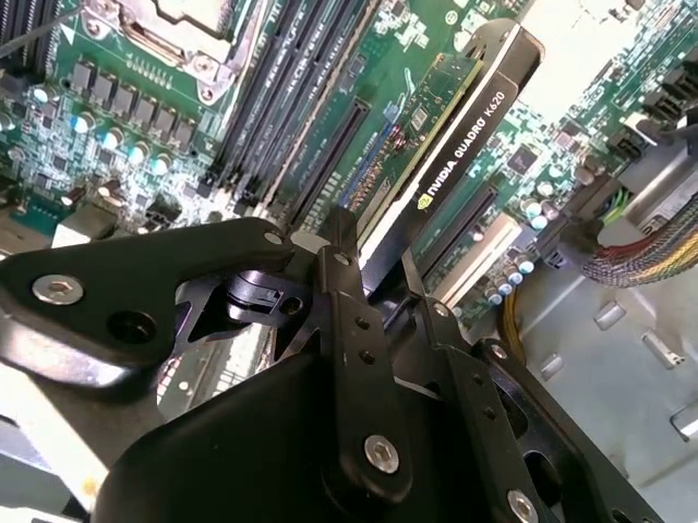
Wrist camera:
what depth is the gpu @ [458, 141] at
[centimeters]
About 12 cm.
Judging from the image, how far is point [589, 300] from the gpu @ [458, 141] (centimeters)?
About 15 cm apart.
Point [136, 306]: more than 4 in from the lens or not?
no
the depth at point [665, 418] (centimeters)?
Approximately 16 cm.
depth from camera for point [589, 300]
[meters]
Roughly 0.22 m.
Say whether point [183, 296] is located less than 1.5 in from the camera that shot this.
no
